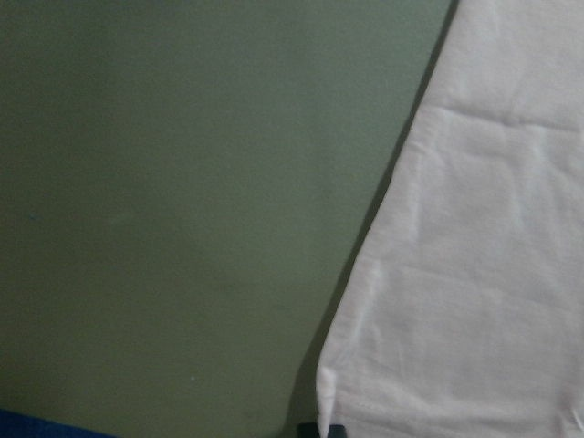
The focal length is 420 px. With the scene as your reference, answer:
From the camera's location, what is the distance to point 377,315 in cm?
15.6

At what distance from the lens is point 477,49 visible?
0.157 metres

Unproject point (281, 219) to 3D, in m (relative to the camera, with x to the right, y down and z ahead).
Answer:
(-0.004, -0.001, 0.151)

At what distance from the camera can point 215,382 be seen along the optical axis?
150 mm

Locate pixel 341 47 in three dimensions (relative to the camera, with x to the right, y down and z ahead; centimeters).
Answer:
(1.8, -6.2, 15.1)

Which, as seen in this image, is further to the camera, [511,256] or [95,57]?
[511,256]

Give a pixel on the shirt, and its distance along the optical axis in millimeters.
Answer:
[474,275], 160 millimeters

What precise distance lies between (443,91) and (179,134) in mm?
97

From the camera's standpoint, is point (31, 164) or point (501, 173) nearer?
point (31, 164)

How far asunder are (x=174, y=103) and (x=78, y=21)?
4.0 centimetres

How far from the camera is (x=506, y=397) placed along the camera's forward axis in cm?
16.3

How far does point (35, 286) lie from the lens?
0.464 feet

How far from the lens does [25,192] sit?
0.140 metres

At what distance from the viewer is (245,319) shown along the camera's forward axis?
0.151 meters

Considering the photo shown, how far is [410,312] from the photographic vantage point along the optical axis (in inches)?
6.20

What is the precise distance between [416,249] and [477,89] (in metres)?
0.064

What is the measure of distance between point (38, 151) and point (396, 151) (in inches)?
4.83
